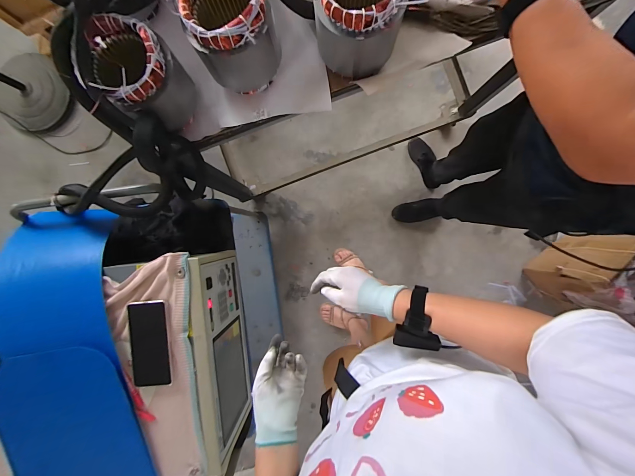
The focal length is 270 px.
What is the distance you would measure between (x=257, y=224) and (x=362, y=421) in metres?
0.99

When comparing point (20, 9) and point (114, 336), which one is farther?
point (20, 9)

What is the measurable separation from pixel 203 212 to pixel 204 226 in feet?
0.14

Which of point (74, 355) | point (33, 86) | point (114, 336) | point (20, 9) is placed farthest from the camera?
point (33, 86)

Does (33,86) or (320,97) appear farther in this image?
(33,86)

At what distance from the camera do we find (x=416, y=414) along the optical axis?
9.69 inches

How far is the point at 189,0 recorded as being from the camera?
1.423ft

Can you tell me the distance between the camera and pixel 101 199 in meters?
0.52

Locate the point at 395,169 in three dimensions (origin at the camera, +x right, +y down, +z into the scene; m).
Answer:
(0.395, -0.343, 1.350)

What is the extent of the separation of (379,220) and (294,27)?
94.6cm

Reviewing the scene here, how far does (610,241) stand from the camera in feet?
3.43

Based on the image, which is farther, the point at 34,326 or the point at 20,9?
the point at 20,9

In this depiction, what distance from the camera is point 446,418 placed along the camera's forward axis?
224 mm

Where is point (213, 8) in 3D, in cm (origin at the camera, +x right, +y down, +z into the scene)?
(-18.3, -40.5, 47.2)

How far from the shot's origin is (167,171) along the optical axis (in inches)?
20.81

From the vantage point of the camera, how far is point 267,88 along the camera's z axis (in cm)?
57.3

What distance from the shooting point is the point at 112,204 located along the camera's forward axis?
1.754ft

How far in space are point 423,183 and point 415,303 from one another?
1094 millimetres

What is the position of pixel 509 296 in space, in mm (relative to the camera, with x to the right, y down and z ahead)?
(978, 298, 1366)

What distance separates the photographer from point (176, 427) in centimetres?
51.1

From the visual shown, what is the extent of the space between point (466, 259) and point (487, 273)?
0.13 metres

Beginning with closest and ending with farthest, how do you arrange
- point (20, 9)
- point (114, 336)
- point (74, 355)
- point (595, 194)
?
point (595, 194) < point (114, 336) < point (74, 355) < point (20, 9)

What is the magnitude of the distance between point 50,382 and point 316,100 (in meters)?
0.79
